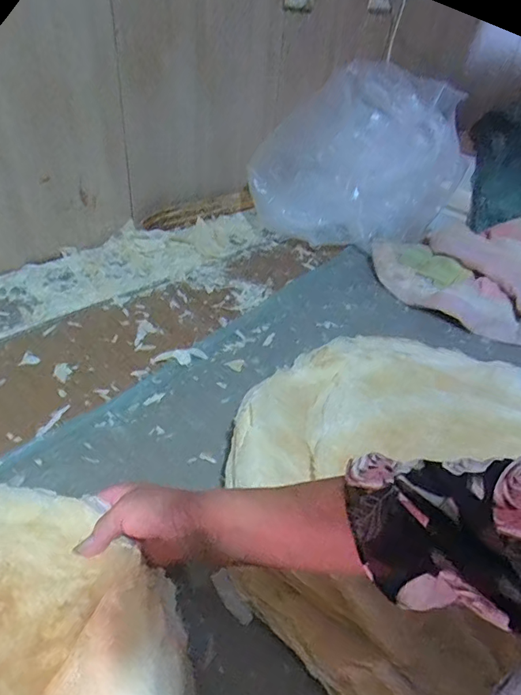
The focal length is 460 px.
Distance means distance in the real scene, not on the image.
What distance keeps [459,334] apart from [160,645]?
694 millimetres

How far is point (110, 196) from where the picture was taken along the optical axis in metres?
0.94

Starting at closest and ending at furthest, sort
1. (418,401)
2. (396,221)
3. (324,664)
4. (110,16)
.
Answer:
(324,664)
(418,401)
(110,16)
(396,221)

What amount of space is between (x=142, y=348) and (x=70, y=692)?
472 millimetres

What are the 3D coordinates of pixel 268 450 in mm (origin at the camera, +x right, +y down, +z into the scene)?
(10, 121, 538)

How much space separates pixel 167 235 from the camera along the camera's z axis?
3.270 ft

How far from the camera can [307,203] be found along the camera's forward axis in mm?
1033

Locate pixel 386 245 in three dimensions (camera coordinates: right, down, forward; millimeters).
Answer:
(275, -222, 1003)

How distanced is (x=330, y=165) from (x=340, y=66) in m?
0.27

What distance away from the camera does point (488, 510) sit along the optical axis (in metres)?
0.30

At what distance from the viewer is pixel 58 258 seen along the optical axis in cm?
91.6

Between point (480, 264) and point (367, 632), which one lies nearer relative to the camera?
point (367, 632)

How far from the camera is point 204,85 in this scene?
3.331 ft

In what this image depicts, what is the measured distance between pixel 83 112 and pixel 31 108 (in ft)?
0.30

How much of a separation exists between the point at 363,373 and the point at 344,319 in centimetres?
19.3

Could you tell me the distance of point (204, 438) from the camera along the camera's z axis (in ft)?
1.93

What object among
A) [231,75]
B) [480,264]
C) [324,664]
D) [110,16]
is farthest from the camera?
[231,75]

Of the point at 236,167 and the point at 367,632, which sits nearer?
the point at 367,632

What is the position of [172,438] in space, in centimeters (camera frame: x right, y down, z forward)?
(-11.3, 11.6, 58.5)

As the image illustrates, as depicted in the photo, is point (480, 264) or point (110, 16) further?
point (480, 264)

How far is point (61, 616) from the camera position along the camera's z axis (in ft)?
1.21

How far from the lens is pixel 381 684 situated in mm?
378

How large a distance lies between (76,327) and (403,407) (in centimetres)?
51.6
